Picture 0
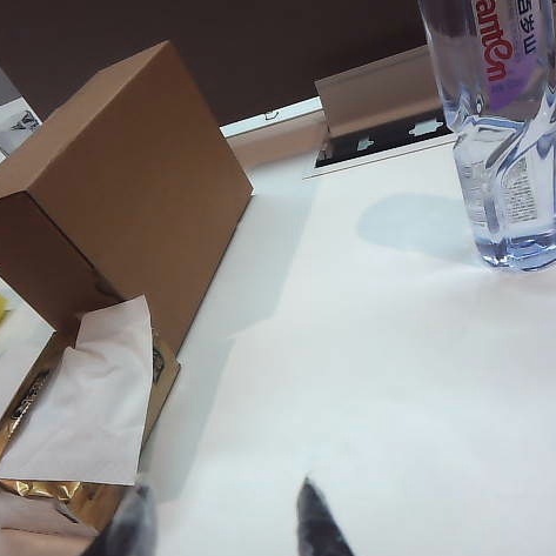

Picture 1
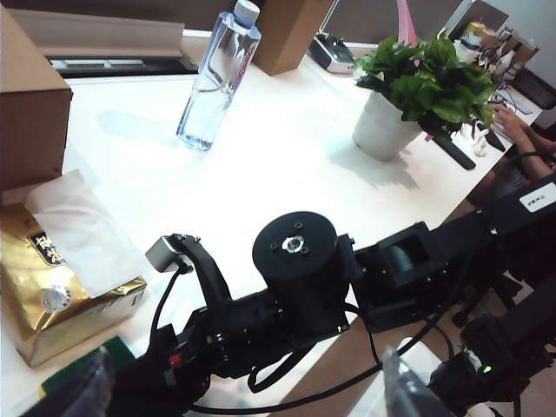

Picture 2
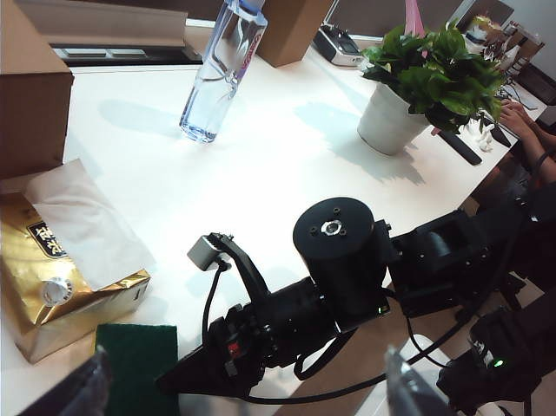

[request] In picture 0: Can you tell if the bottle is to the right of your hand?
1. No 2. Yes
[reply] 2. Yes
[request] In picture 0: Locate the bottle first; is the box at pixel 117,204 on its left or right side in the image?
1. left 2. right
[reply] 1. left
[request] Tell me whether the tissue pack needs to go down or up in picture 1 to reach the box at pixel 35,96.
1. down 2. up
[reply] 2. up
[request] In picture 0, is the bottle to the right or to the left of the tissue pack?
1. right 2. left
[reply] 1. right
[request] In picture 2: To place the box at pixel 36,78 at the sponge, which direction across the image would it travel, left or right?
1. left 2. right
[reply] 2. right
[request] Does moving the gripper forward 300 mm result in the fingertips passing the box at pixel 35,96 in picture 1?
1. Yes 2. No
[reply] 1. Yes
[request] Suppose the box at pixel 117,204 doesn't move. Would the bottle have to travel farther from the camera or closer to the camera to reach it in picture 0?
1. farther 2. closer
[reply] 1. farther
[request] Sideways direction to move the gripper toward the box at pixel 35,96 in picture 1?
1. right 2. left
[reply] 2. left
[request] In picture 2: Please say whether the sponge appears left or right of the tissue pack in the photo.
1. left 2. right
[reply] 2. right
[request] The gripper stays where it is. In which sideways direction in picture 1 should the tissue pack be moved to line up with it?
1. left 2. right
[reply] 2. right
